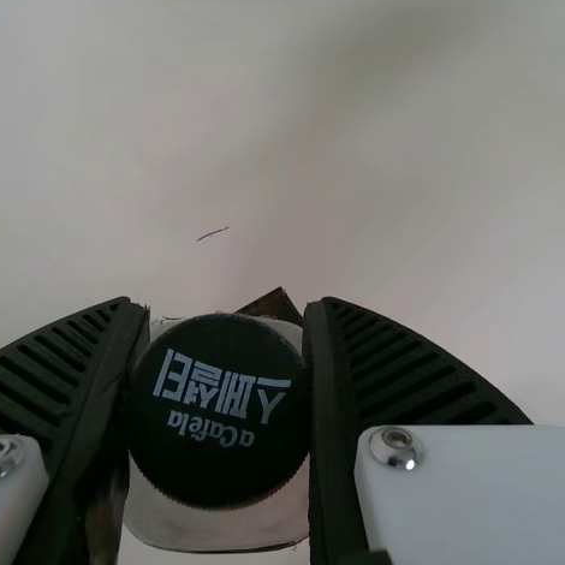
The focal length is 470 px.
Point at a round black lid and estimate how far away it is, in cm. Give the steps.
Position in the image: (219, 403)
Edge pixels: (211, 315), (225, 507)
Apparent size = sqrt((225 - 211)**2 + (507 - 315)**2) = 193 px
Real size ~ 3.9 cm
Distance from the camera = focal length * real size / apparent size = 470 * 3.9 / 193 = 9.5 cm
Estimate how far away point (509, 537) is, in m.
0.055
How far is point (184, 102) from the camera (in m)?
0.363
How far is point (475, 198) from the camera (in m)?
0.334
